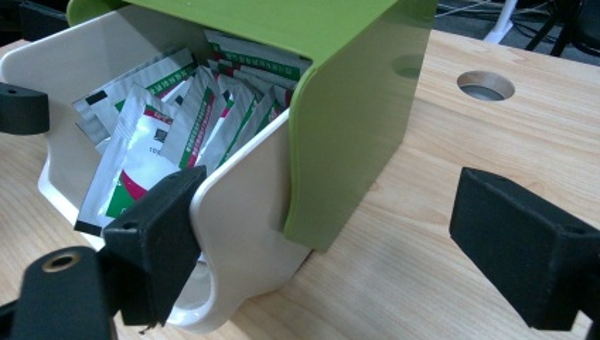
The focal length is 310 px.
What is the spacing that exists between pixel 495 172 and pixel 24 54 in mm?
285

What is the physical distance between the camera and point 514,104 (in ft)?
0.882

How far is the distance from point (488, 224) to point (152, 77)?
6.98 inches

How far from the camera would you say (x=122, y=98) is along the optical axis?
167mm

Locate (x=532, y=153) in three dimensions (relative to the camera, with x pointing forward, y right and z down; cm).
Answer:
(23.1, 17.7, -1.3)

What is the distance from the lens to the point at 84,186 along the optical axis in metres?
0.171

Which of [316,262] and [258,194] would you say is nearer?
[258,194]

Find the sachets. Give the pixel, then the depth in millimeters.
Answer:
[177, 121], 161 millimeters

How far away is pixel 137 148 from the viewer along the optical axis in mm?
149

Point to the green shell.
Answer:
(345, 121)

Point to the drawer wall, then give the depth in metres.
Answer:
(246,206), 0.092 metres

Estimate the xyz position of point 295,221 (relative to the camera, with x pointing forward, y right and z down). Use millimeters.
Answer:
(123, -1, 20)

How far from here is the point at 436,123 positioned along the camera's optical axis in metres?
0.259

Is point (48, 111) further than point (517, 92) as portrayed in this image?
No

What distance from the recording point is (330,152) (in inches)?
4.94

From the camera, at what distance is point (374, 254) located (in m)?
0.186

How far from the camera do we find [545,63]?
1.006 ft

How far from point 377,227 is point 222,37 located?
0.490 feet

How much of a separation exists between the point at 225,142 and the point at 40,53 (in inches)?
3.67

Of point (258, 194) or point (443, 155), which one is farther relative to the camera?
point (443, 155)
